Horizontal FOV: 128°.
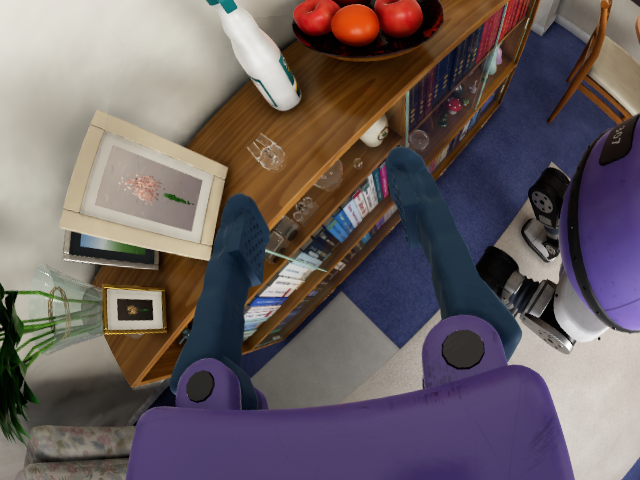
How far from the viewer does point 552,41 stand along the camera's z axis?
107.7 centimetres

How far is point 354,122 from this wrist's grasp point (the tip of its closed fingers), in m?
0.30

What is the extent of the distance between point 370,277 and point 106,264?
3.142 feet

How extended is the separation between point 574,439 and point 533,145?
1.43 metres

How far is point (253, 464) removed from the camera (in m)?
0.04

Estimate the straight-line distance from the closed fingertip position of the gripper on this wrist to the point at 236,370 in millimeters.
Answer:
87

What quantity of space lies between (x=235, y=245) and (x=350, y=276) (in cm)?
107.9

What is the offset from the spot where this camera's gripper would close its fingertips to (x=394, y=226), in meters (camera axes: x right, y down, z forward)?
(0.303, -0.035, 1.014)

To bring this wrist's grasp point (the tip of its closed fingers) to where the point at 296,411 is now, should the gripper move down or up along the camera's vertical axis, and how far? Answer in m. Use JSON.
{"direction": "down", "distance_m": 0.051}

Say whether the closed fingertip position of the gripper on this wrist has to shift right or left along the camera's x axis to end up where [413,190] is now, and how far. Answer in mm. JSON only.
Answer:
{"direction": "right", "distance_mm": 32}

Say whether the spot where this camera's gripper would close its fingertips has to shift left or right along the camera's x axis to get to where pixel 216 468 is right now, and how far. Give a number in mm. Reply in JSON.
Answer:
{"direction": "left", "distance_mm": 19}

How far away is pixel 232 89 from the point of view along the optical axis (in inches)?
18.66

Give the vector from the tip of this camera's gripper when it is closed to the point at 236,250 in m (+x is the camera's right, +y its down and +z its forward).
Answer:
(-0.033, 0.024, -0.028)

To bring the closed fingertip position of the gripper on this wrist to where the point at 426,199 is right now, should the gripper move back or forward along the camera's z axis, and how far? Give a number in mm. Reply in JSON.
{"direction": "back", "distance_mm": 40}

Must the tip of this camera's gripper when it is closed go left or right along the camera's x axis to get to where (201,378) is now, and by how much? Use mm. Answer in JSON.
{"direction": "left", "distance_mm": 32}

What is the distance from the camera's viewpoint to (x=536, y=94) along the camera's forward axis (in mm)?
1071

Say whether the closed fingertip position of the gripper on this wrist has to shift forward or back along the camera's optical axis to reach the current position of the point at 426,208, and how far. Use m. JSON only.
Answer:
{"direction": "back", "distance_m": 0.043}

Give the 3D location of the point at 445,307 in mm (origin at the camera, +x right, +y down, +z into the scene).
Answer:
(32, 17, 67)

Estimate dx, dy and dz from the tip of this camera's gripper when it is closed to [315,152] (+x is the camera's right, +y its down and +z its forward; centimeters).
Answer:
(-0.8, -10.6, 26.6)

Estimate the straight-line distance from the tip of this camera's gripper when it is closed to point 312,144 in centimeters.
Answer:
29.5
